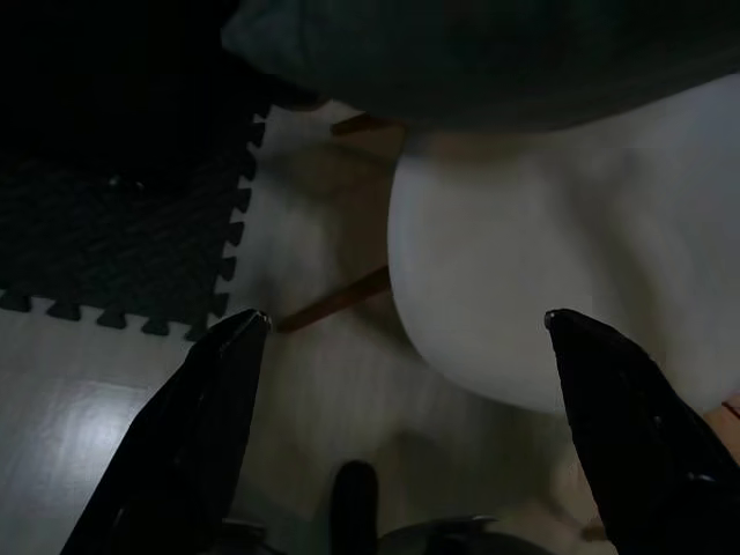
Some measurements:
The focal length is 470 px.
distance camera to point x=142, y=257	61.4 cm
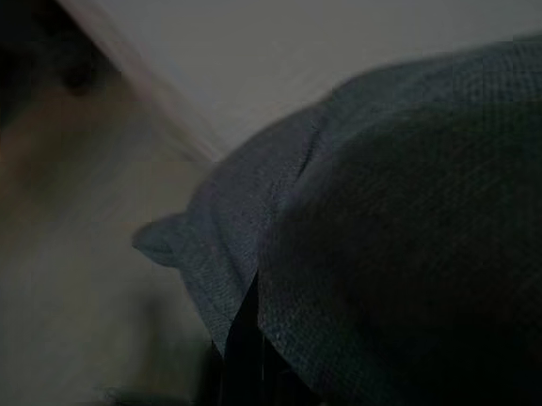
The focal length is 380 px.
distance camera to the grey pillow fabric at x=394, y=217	6.0 cm
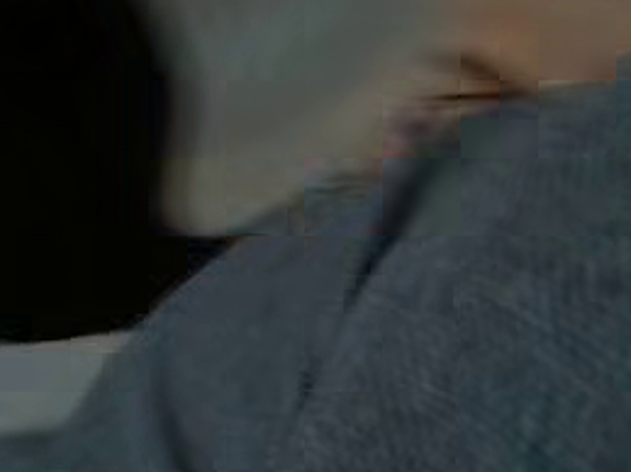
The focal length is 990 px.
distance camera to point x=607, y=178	7.5 cm
